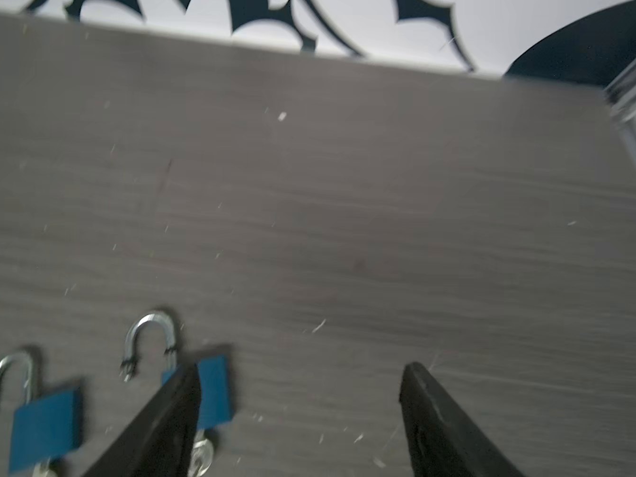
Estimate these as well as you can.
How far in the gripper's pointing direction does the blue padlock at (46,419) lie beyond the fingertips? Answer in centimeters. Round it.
Roughly 6 centimeters.
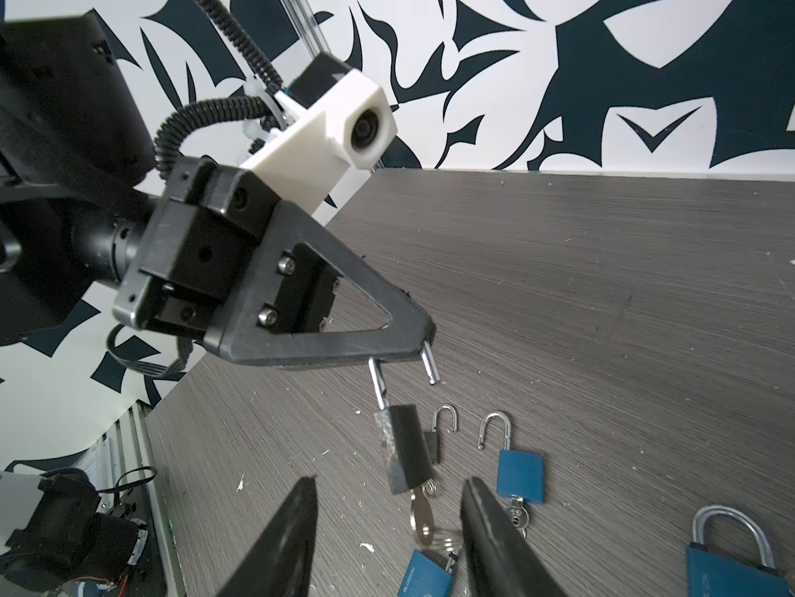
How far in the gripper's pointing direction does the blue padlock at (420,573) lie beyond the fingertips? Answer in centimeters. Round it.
Roughly 9 centimeters.
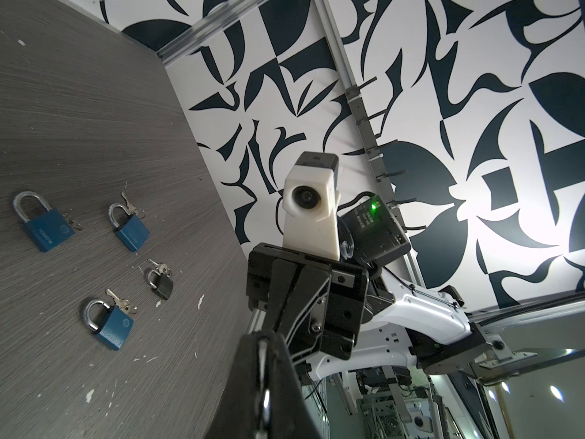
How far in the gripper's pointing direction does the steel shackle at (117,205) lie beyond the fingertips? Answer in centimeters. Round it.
Roughly 28 centimeters.
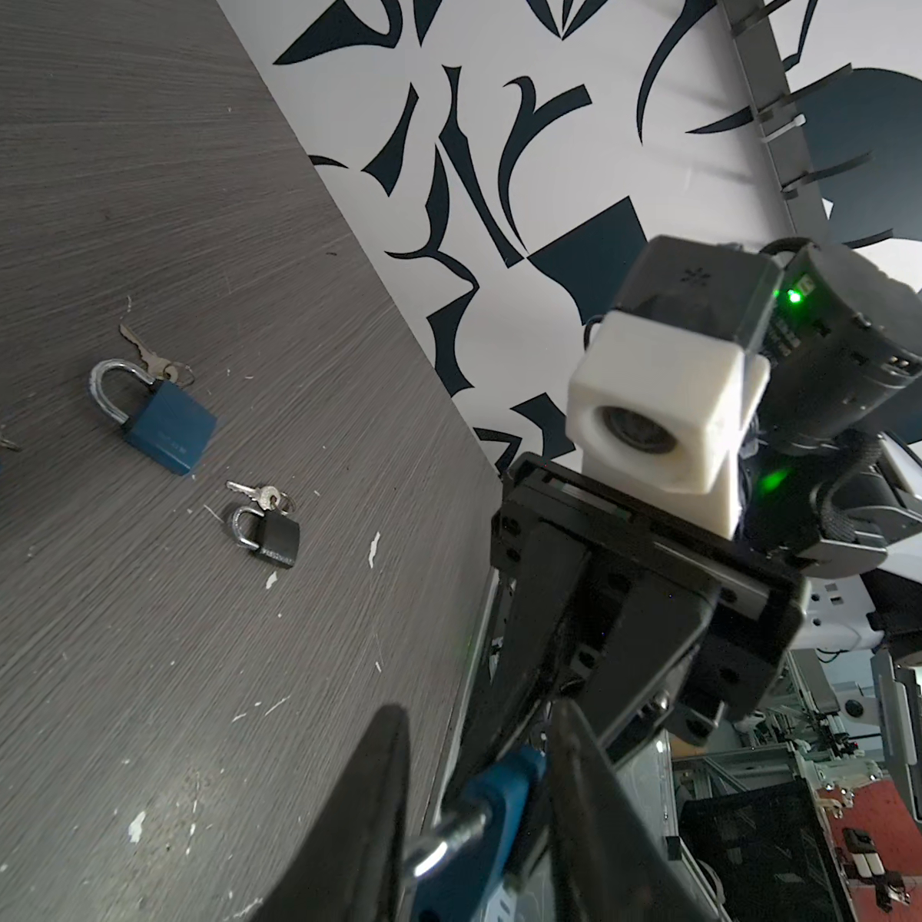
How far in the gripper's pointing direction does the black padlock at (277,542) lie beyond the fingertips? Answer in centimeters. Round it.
Roughly 22 centimeters.
